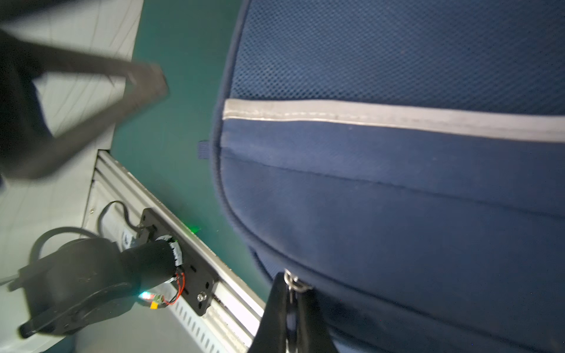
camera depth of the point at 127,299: 24 cm
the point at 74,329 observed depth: 20 cm
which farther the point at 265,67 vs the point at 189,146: the point at 189,146
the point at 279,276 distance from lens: 8 cm
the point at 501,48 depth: 6 cm
